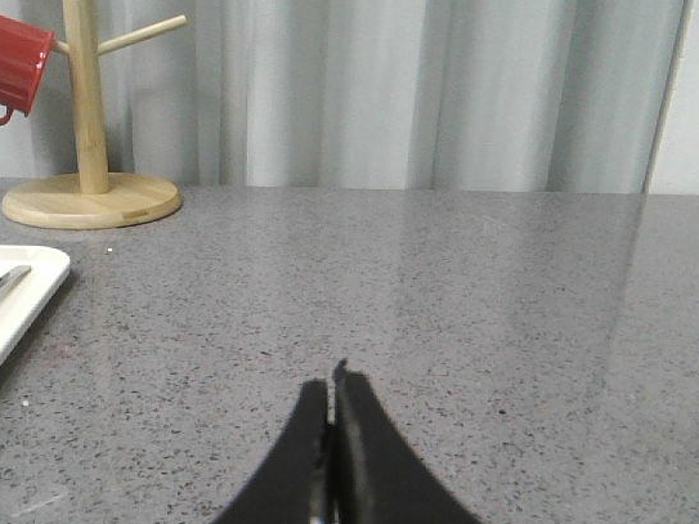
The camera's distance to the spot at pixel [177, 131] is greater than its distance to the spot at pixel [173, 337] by 28.5 cm.
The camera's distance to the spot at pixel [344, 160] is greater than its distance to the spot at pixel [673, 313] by 24.4 cm.
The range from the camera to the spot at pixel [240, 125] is 65.1 cm.
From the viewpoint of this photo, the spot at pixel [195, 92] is 63.7 cm away.
